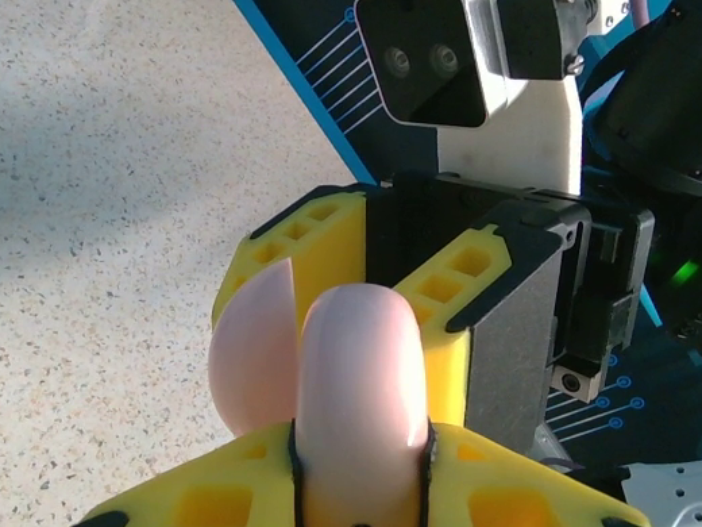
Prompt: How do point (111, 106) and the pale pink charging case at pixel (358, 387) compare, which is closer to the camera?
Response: The pale pink charging case at pixel (358, 387)

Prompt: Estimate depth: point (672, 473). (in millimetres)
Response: Approx. 386mm

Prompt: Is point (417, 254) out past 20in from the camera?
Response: No

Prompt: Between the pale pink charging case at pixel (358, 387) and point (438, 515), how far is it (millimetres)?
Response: Approx. 20mm

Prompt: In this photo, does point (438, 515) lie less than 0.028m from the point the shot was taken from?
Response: No

